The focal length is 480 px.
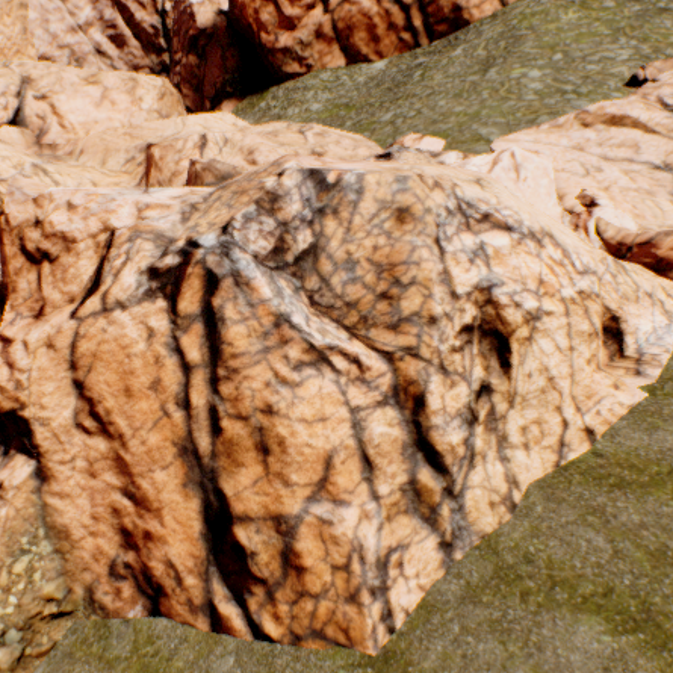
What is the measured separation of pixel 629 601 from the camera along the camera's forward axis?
8.48m

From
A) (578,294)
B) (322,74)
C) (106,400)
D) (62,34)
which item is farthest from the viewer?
(62,34)

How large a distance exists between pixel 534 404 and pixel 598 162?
596 inches

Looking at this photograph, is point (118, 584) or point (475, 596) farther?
point (118, 584)

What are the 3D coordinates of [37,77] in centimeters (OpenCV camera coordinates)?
(-2372, -2042, 3594)

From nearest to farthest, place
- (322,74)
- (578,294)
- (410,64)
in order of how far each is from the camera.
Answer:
(578,294) → (410,64) → (322,74)

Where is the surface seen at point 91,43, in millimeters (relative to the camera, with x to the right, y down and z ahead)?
(-33333, -39706, 62573)

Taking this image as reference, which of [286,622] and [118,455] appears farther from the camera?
[118,455]

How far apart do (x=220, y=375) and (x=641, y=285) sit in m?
11.6

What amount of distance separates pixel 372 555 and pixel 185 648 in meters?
4.44

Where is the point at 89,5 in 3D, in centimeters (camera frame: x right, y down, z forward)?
(-3316, -4431, 6191)

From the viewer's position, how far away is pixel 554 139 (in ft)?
75.2

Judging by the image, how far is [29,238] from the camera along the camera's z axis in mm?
11835

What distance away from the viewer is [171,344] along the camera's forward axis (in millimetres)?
9750

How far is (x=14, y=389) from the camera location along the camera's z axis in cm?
1032

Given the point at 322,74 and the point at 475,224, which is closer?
the point at 475,224

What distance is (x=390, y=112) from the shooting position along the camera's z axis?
1305 inches

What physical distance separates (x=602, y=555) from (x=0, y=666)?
12.1 metres

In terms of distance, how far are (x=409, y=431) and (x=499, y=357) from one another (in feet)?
8.34

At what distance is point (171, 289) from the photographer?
387 inches

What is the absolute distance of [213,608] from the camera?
9617 millimetres

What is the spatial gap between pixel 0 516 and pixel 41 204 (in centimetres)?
765

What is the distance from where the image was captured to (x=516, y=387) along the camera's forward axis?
1051 cm
